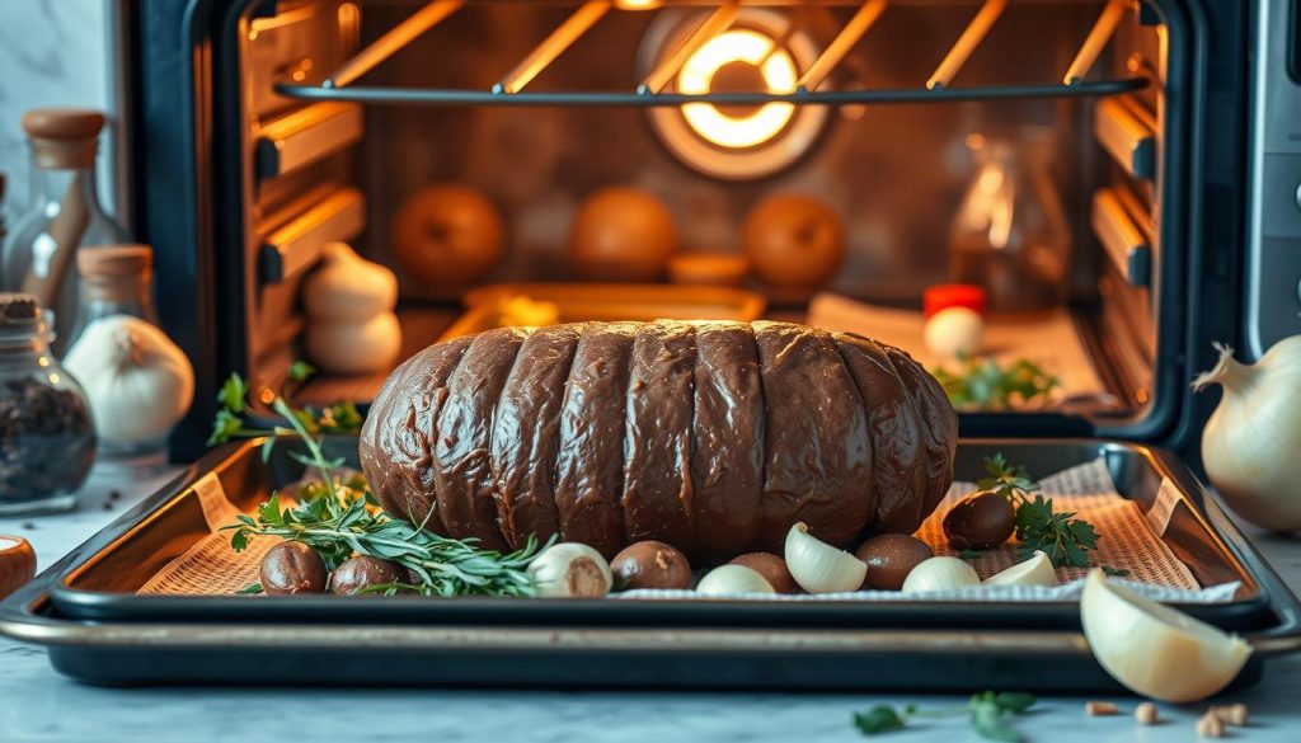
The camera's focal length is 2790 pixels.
What does the glass bottle seen at x=1013, y=226 measure lengthwise?
About 3.7 in
What distance is the green herb bunch seen at x=362, y=516 from the camera at?
About 39.9 in
Could you tell me the width of the glass bottle seen at x=1013, y=226?
About 2.5 in
Next: overall length of the roasted meat roll.
About 8.3 in
Can you tell how far the glass bottle seen at x=1013, y=226 is from the camera?
About 59.5 in
